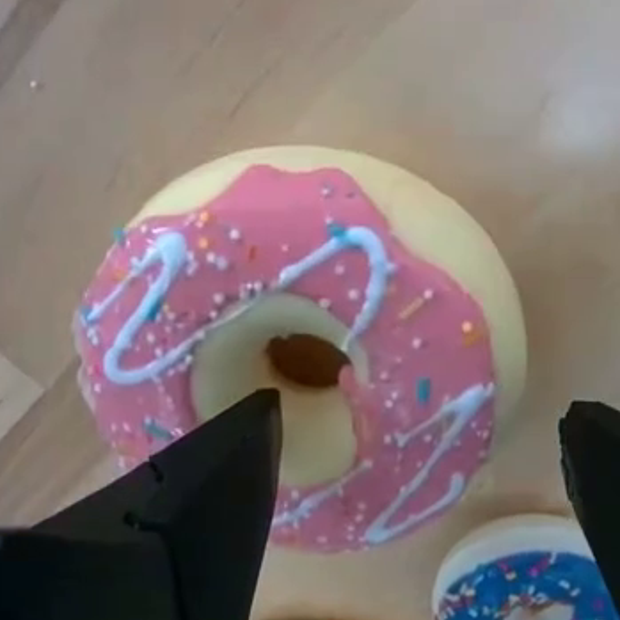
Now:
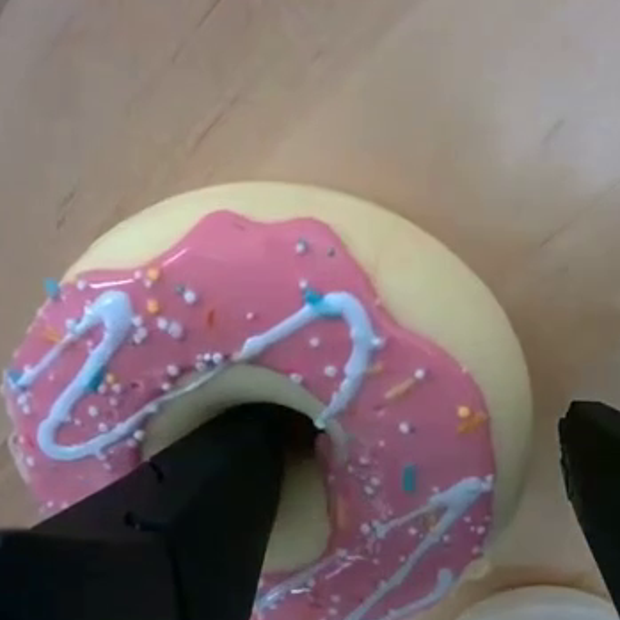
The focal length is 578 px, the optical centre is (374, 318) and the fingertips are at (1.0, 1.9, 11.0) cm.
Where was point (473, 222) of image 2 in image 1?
[474, 181]
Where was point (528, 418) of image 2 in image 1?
[522, 344]
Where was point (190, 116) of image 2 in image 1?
[227, 89]
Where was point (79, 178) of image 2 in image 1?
[129, 143]
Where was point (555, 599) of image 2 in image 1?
[544, 523]
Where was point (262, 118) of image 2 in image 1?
[288, 90]
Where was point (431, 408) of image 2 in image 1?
[439, 324]
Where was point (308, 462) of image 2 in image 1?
[334, 386]
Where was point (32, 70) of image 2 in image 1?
[90, 49]
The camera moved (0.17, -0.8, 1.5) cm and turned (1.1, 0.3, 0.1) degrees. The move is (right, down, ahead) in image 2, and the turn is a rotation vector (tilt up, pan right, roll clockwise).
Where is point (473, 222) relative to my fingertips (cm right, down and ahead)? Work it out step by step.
Match in image 1: (474, 181)
Lens distortion: small
Without the rotation = (474, 181) rotated by (-1.1, -0.3, -0.1) degrees = (470, 193)
Disparity in y = 193 - 222 = -29 px
Pixels from centre = 193 - 318 = -125 px
Depth = (focal length * move down - pixels from centre * move ahead) / disparity = (578 * (-0.8) - (-125) * 1.5) / (-29) = (-462.4 - (-187.5)) / (-29) = -274.9 / (-29) = 9.5 cm
Right of the camera = (x - centre x) * depth / focal length = (473 - 374) * 9.5 / 578 = 1.6 cm
Down from the camera = (y - centre y) * depth / focal length = (222 - 318) * 9.5 / 578 = -1.6 cm
Offset = (right, down, depth) - fingertips = (1.6, -1.6, 9.5) - (1.0, 1.9, 11.0) = (0.6, -3.5, -1.5) cm
Between the fingers? no
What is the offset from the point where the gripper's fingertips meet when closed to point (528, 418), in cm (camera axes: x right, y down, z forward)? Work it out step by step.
Match in image 1: (522, 344)
Lens distortion: small
Without the rotation = (522, 344) rotated by (-1.1, -0.3, -0.1) degrees = (519, 355)
Disparity in y = 355 - 418 = -63 px
Pixels from centre = 355 - 318 = 37 px
Depth = (focal length * move down - pixels from centre * move ahead) / disparity = (578 * (-0.8) - 37 * 1.5) / (-63) = (-462.4 - 55.5) / (-63) = -517.9 / (-63) = 8.2 cm
Right of the camera = (x - centre x) * depth / focal length = (528 - 374) * 8.2 / 578 = 2.2 cm
Down from the camera = (y - centre y) * depth / focal length = (418 - 318) * 8.2 / 578 = 1.4 cm
Offset = (right, down, depth) - fingertips = (2.2, 1.4, 8.2) - (1.0, 1.9, 11.0) = (1.2, -0.5, -2.8) cm
Between the fingers? maybe
